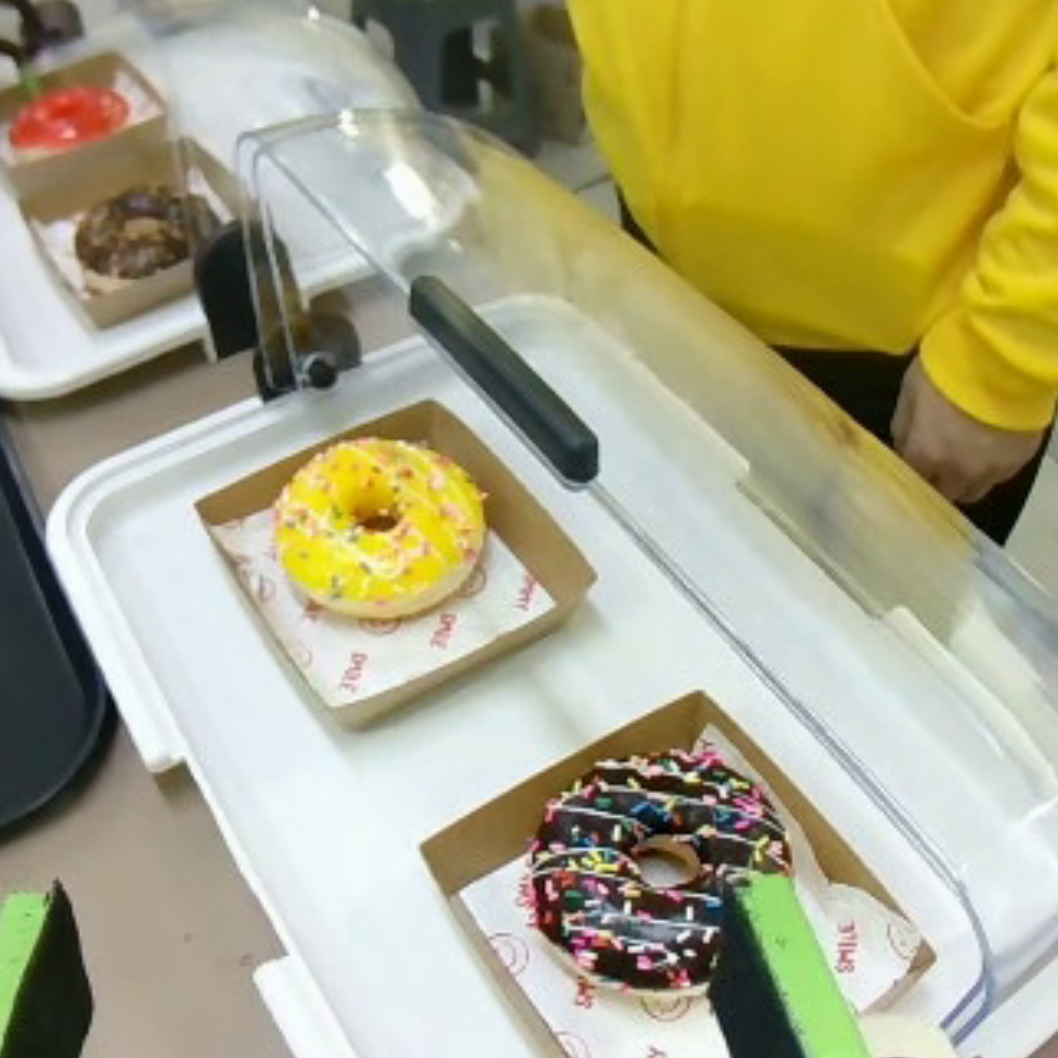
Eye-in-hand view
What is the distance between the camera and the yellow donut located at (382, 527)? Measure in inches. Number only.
20.9
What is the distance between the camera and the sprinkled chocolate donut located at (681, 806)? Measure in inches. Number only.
16.1
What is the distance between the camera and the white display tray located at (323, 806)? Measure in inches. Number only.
18.2
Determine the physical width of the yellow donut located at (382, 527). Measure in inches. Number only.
3.6
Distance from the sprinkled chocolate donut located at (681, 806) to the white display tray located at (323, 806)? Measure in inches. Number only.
5.6
